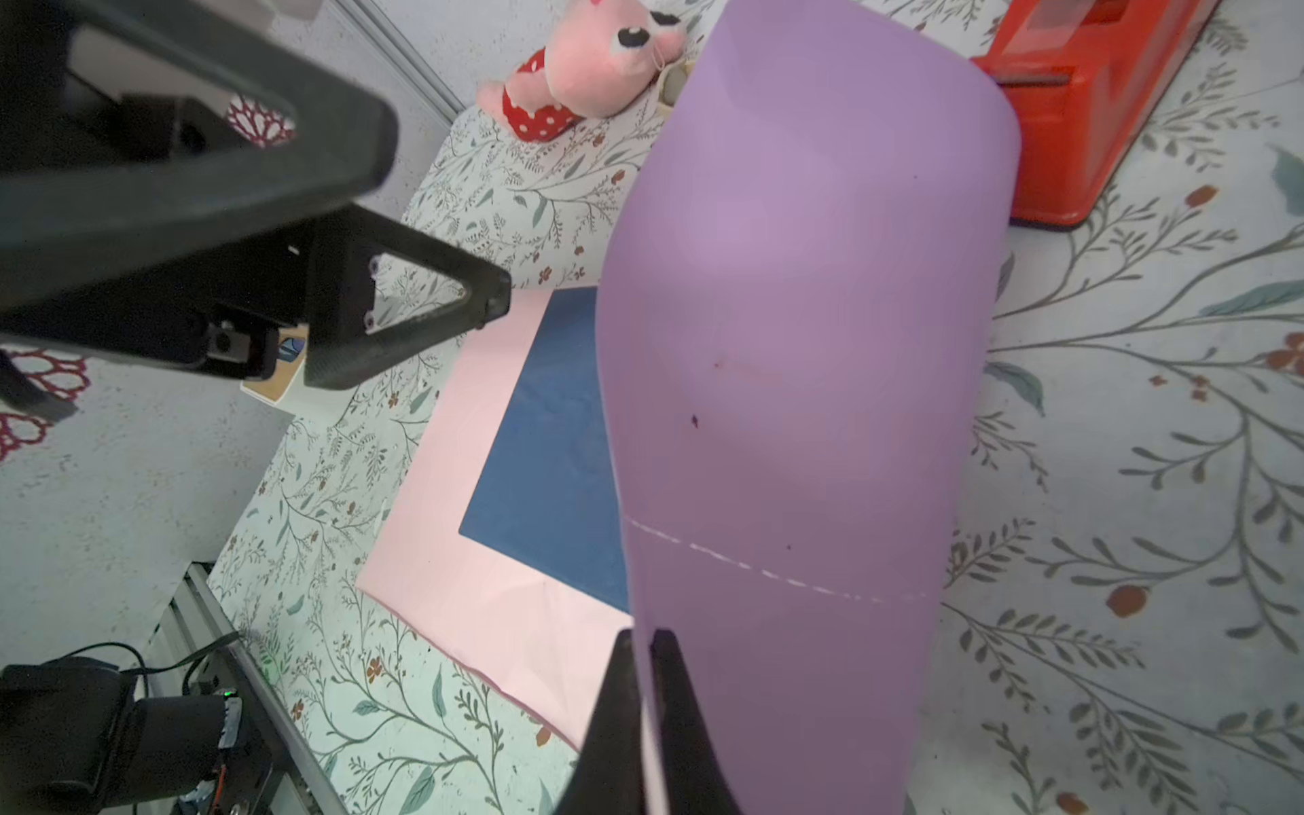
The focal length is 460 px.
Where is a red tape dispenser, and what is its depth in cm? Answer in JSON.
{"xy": [1084, 60], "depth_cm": 15.4}
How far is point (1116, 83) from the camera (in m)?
0.17
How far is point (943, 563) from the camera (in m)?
0.17
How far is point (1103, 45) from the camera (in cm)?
17.0
